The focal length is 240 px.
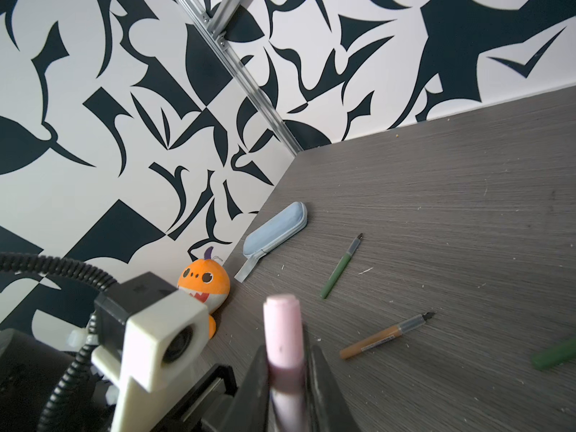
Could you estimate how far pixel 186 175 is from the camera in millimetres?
676

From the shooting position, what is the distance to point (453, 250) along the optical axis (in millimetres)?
300

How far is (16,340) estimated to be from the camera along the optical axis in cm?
14.7

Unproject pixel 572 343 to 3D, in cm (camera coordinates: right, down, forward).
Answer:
(23.2, 9.7, 19.1)

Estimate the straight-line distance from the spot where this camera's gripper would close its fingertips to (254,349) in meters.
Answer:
0.368

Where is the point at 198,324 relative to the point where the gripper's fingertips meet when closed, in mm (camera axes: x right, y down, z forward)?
(-46, -2, 25)

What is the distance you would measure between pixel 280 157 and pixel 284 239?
0.391 meters

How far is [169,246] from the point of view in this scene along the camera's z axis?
2.177 feet

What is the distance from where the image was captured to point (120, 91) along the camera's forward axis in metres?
0.577

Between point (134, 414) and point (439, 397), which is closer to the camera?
point (134, 414)

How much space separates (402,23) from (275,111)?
0.442 meters

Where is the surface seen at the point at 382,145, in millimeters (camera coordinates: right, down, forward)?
(212, -145, 536)

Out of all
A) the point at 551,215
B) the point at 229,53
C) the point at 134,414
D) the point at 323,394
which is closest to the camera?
the point at 323,394

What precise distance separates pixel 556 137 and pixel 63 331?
0.935m

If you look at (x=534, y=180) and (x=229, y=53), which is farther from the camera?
(x=229, y=53)

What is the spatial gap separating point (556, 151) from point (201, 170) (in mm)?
709

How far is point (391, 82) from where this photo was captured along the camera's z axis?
0.515 m

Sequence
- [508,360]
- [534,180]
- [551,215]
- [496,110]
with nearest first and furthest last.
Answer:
[508,360] < [551,215] < [534,180] < [496,110]

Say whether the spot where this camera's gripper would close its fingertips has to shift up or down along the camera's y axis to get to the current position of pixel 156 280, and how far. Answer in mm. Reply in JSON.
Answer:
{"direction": "up", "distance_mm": 19}

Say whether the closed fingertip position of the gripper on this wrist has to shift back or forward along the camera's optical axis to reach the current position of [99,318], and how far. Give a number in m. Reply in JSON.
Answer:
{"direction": "forward", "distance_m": 0.019}

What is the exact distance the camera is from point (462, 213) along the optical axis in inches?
12.69

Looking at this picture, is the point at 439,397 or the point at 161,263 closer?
the point at 439,397

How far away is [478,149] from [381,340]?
1.007ft

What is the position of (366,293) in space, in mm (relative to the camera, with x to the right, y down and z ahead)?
(113, 104, 343)

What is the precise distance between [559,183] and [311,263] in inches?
13.57

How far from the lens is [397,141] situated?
20.15 inches

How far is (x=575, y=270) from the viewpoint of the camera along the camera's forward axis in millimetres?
218
